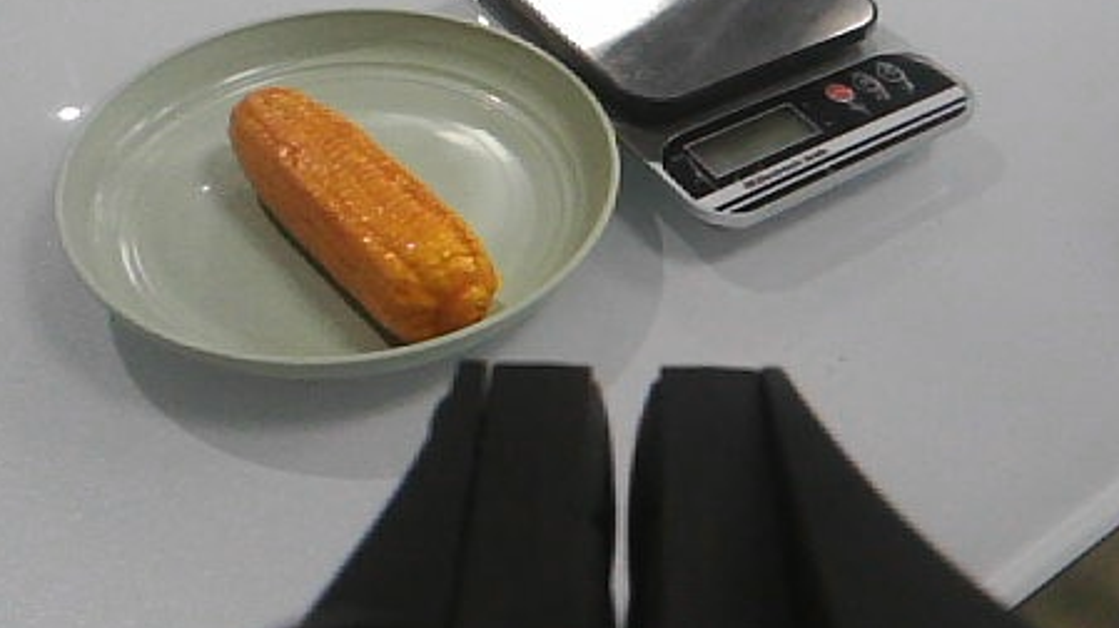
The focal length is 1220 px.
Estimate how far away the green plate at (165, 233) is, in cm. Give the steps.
True size ≈ 19.0 cm
Edge pixels: (58, 193), (614, 193)
Size in pixels = 614 − 58 = 556 px
Depth = focal length × true size / size in pixels = 1220 × 19.0 / 556 = 41.7 cm
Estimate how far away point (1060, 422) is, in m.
0.410
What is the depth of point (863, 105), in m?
0.496
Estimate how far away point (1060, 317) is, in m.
0.447
